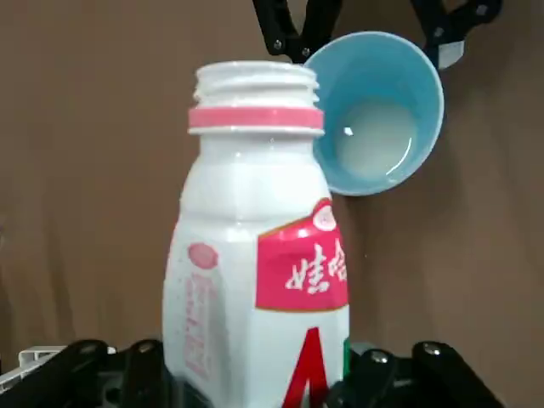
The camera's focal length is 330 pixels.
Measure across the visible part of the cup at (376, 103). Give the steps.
Physical size ≈ 7.8 cm
Edge pixels: (369, 32), (385, 190)
Size in the image = √((385 − 369)² + (190 − 32)²) = 159 px
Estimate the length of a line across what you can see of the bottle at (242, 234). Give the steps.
Physical size ≈ 4.8 cm
Edge pixels: (173, 234), (340, 234)
Size in the image = 340 − 173 = 167 px
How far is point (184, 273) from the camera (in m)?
0.092
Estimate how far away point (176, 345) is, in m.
0.096
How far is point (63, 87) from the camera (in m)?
0.349
